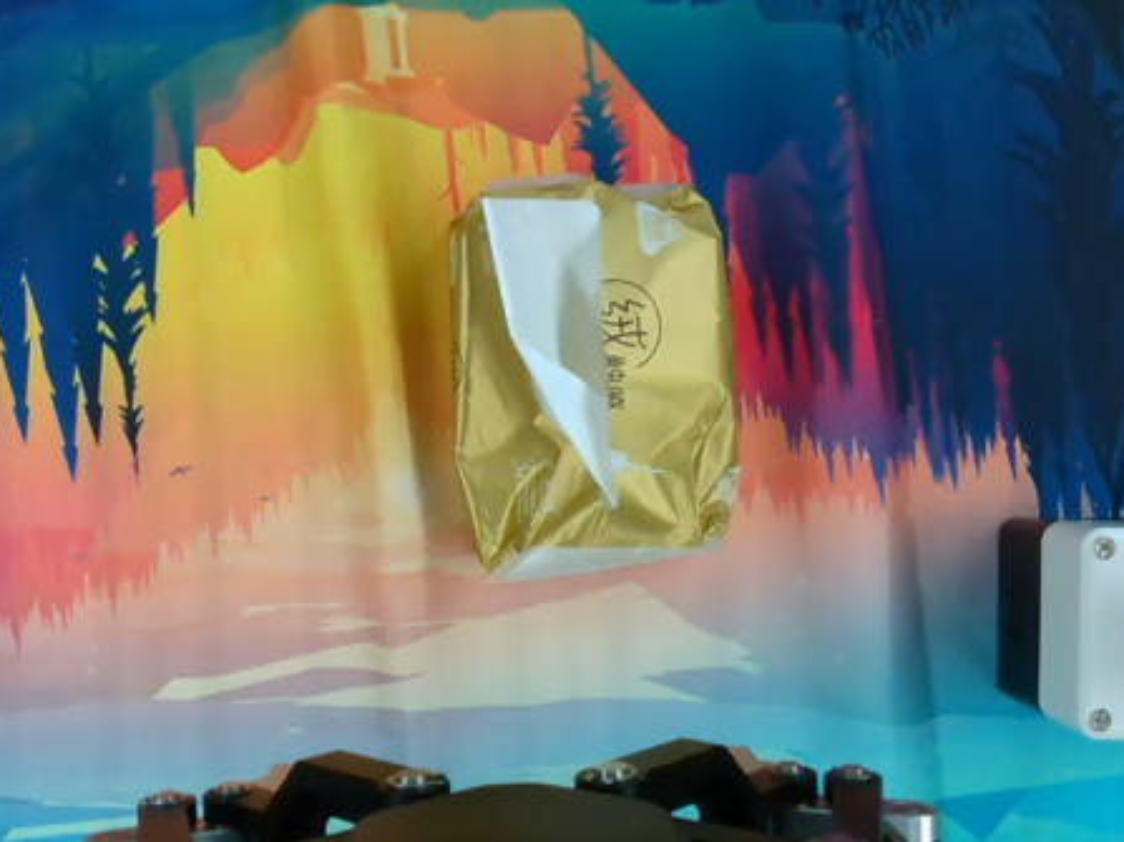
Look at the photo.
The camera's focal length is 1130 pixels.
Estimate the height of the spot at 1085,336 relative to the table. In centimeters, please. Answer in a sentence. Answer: The spot at 1085,336 is 0.0 centimetres above the table.
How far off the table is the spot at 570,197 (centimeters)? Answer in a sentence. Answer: Relative to the table, the height of the spot at 570,197 is 4.7 centimetres.
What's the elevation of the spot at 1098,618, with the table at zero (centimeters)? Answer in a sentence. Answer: The spot at 1098,618 is 6.5 centimetres above the table.
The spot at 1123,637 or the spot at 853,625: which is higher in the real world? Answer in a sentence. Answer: The one that's higher is the spot at 1123,637.
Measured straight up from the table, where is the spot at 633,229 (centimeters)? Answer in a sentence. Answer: Relative to the table, the height of the spot at 633,229 is 4.8 centimetres.
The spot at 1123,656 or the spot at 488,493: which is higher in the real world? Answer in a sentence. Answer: The one that's higher is the spot at 1123,656.
